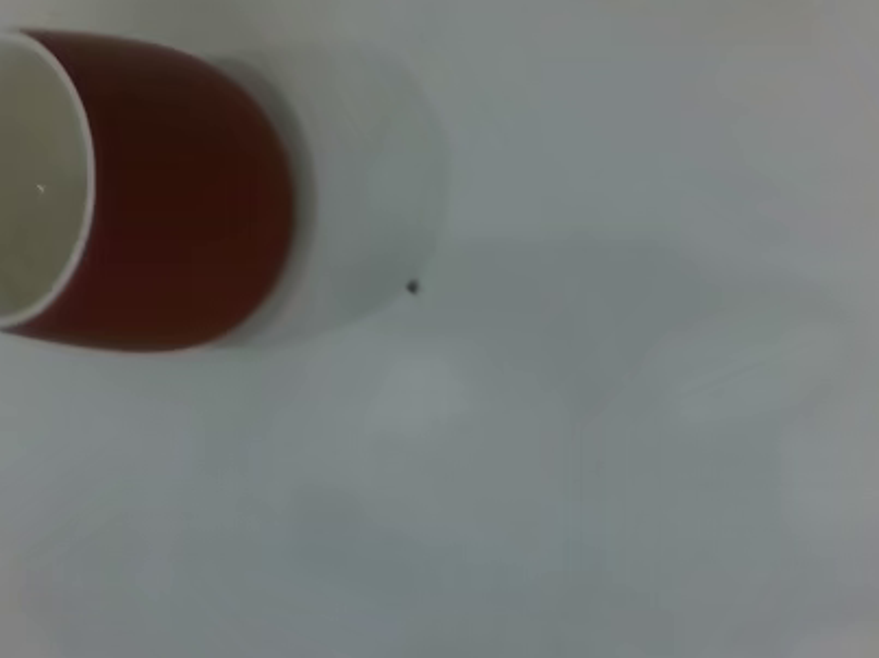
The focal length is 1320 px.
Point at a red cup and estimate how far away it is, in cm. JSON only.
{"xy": [103, 190], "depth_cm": 34.4}
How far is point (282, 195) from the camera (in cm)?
40.5
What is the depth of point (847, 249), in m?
0.332
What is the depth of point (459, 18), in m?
0.386
